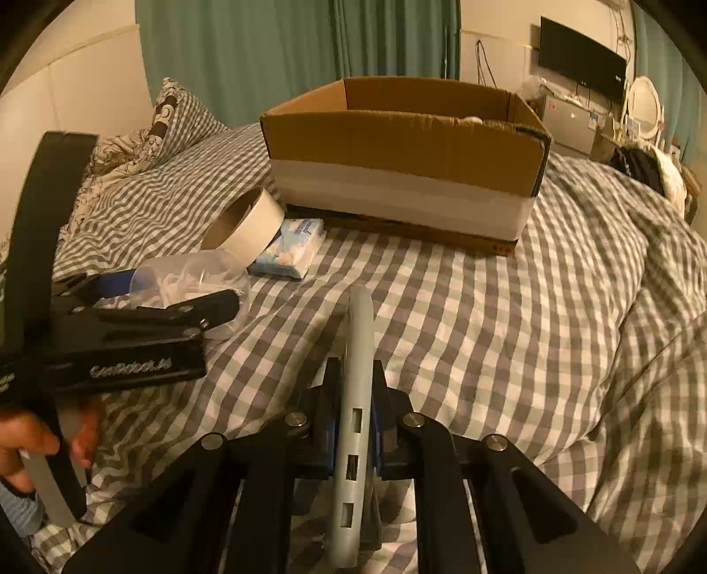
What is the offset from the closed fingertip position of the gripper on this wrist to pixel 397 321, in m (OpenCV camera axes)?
(0.024, -0.022, 0.028)

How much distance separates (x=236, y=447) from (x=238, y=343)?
108 millimetres

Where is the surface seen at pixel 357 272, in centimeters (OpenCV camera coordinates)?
(0.3, -1.7, 19.4)

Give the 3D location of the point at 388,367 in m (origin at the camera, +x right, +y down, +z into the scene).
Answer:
(0.018, 0.038, 0.142)

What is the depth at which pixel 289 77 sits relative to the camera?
1104 mm

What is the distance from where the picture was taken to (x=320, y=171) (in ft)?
0.62

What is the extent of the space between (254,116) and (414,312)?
51.30 inches

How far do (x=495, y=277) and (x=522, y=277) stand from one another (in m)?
0.02

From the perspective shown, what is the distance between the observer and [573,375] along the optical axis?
126 mm

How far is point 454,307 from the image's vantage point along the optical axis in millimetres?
161

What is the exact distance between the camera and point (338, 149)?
16.9 cm

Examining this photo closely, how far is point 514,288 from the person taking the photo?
6.72 inches

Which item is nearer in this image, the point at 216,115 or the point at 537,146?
the point at 537,146

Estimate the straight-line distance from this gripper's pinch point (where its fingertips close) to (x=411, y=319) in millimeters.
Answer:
49

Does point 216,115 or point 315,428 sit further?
point 216,115

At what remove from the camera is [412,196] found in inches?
7.08

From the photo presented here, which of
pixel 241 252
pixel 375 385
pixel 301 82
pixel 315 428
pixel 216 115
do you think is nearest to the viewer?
pixel 315 428

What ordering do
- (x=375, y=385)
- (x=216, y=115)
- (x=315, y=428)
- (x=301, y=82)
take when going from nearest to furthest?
(x=315, y=428) < (x=375, y=385) < (x=216, y=115) < (x=301, y=82)

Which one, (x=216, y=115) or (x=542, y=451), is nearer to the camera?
(x=542, y=451)

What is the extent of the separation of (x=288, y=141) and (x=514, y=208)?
170mm

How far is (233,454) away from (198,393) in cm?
10.7

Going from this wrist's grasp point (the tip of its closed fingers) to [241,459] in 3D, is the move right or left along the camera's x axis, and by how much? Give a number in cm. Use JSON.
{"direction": "left", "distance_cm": 3.2}

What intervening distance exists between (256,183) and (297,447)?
12.96 inches

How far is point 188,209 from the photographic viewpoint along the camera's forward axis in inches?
11.98

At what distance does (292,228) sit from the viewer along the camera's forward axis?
0.688ft

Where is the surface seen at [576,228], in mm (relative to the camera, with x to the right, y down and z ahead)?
(244, -74, 216)

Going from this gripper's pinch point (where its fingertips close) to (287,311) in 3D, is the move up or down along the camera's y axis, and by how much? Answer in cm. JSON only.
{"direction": "up", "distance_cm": 2.7}
